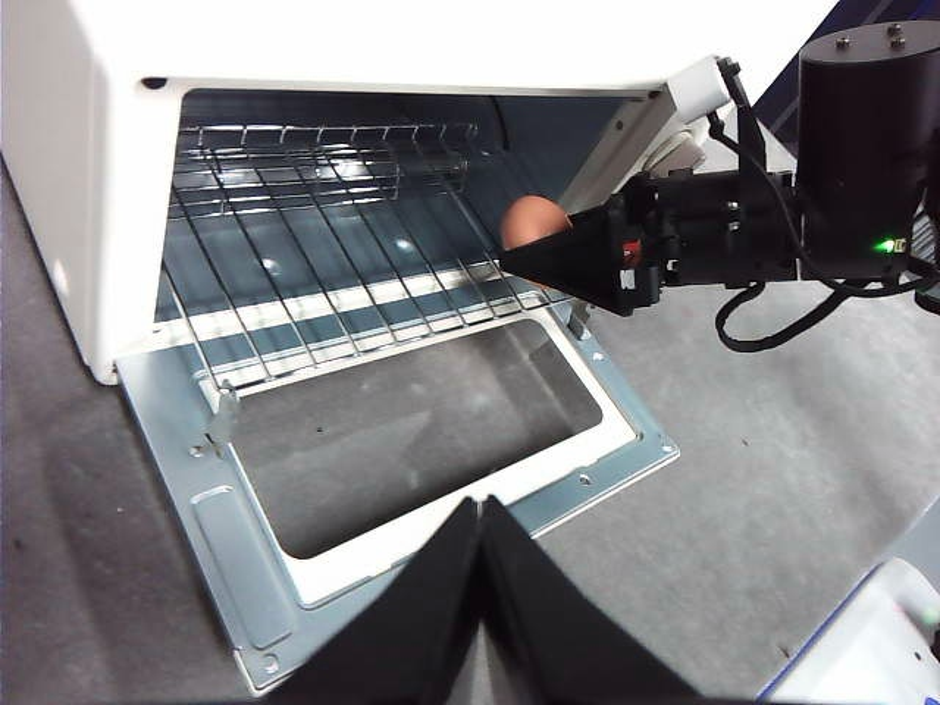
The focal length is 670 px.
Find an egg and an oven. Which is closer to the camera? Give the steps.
Egg: pixel (532, 223), depth ≈ 39.8 cm
Oven: pixel (87, 176), depth ≈ 23.1 cm
Compare the depths: 23.1 < 39.8
Closer to the camera: oven
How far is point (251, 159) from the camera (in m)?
0.442
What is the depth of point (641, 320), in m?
0.577
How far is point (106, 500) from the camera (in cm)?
31.1
